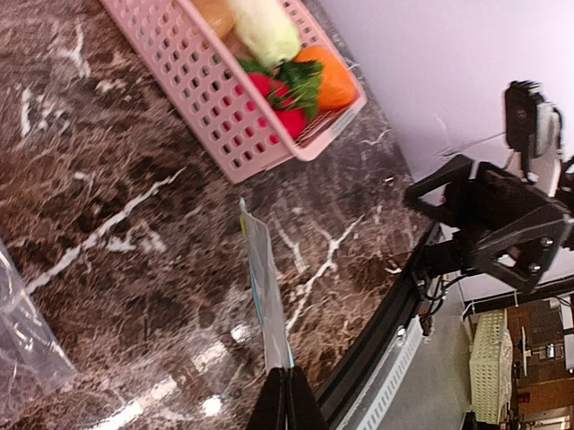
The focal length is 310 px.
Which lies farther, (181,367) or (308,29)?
(308,29)

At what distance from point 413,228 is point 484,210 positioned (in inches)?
13.98

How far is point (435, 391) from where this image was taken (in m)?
0.46

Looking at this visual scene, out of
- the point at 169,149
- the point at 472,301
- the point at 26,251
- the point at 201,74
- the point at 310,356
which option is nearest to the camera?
the point at 26,251

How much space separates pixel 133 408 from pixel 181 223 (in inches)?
5.51

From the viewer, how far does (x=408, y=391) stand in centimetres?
39.1

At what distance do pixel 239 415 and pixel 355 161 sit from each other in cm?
38.4

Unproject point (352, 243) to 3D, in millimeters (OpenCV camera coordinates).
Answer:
(95, 36, 390)

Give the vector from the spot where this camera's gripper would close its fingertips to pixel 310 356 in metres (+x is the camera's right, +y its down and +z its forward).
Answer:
(0.028, 0.083, 0.187)

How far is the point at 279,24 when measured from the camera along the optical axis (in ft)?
0.89

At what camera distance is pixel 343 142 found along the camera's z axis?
457 millimetres

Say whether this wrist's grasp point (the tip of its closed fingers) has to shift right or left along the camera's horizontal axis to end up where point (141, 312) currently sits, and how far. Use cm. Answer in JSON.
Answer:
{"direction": "left", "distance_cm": 9.4}

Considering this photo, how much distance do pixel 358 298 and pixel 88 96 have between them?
1.171ft

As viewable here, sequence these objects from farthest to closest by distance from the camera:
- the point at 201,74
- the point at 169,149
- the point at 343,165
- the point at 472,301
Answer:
1. the point at 472,301
2. the point at 343,165
3. the point at 169,149
4. the point at 201,74

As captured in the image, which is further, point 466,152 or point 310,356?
point 466,152

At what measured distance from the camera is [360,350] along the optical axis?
337 millimetres

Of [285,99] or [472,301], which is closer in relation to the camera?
[285,99]

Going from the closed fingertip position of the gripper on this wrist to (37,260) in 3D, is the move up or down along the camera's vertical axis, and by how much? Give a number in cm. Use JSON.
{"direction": "up", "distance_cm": 2.7}

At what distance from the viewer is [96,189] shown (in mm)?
185

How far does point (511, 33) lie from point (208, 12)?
0.67 m

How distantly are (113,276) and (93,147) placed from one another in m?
0.09

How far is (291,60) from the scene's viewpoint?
11.84 inches

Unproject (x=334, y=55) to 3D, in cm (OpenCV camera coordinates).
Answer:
(6.2, -18.0, 31.2)

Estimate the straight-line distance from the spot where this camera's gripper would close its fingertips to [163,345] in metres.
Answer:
0.13

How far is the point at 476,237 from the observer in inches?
8.45

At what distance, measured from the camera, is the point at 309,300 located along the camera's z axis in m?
0.30

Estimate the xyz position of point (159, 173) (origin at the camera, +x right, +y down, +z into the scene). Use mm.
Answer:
(-93, -33, 225)
